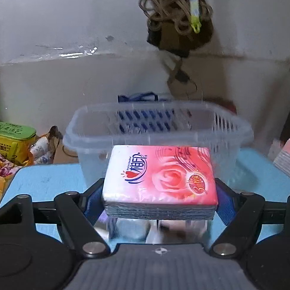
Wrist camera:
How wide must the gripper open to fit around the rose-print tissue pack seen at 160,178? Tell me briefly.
Just about 7 centimeters.

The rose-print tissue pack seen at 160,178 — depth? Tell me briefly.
Looks like 13 centimeters.

